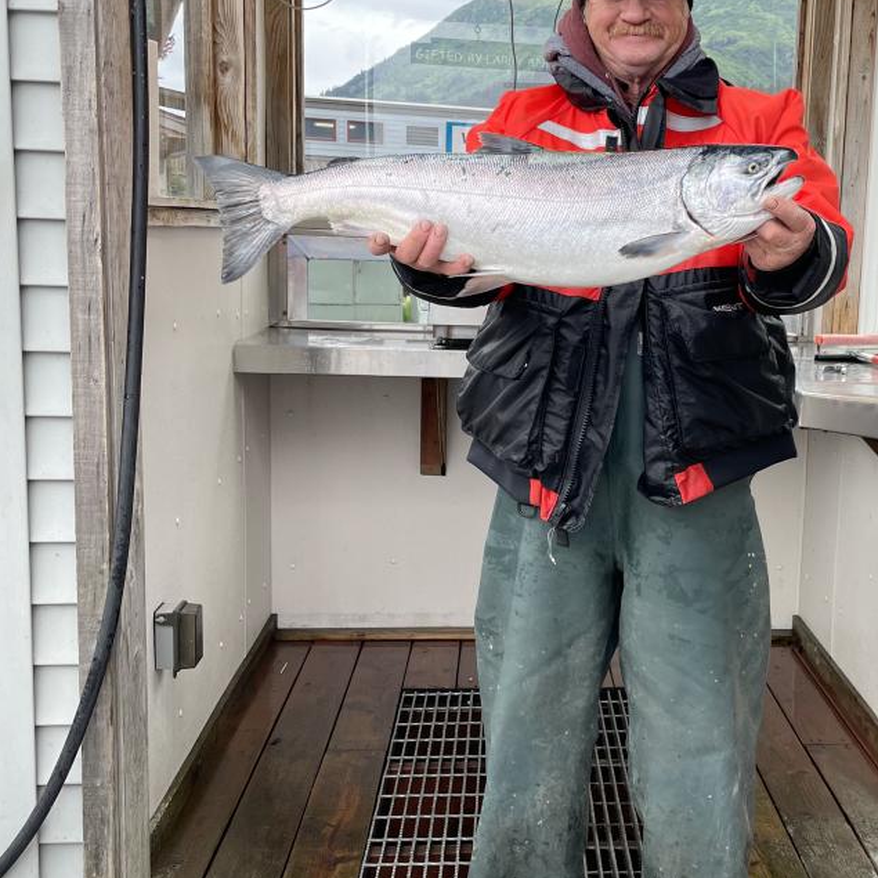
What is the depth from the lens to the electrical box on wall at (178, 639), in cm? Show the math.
Edge pixels: (178, 602), (178, 675)
Real span across the view ≈ 17.3 cm
Apparent span = 675 - 602 = 73 px
Focal length ≈ 1230 px
Depth = focal length · real span / apparent span = 1230 · 17.3 / 73 = 291.5 cm
